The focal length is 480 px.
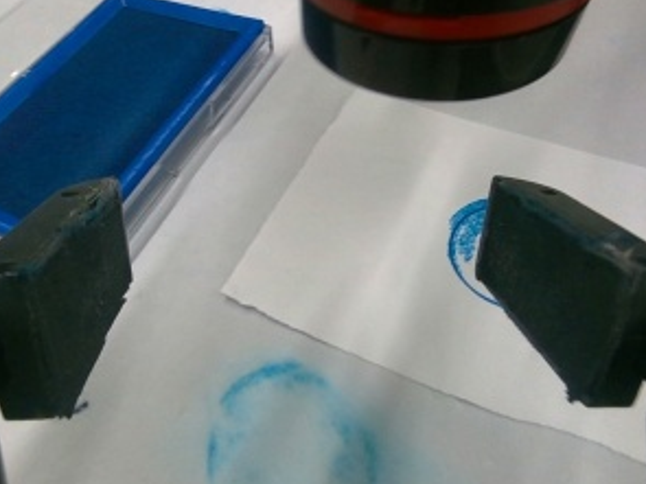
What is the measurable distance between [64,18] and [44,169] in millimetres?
126

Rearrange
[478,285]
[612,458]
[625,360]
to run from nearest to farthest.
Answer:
1. [625,360]
2. [612,458]
3. [478,285]

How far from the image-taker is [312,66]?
0.213 meters

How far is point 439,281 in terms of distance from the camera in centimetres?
15.5

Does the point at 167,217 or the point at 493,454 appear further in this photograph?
the point at 167,217

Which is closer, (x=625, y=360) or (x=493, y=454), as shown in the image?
(x=625, y=360)

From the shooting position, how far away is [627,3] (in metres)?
0.229

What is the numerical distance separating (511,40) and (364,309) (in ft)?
0.305

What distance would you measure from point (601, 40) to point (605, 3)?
2.9 cm

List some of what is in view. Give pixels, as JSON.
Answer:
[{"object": "red ring", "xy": [445, 25]}]

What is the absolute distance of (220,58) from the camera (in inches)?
7.69

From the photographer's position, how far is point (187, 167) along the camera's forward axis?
18.3 cm

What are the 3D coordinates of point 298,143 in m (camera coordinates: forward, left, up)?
(0.188, 0.010, 0.039)

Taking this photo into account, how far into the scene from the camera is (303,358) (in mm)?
142

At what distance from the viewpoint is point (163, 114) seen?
0.180 metres

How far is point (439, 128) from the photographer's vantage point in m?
0.191

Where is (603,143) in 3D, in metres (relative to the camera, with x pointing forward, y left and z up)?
(0.184, -0.103, 0.037)
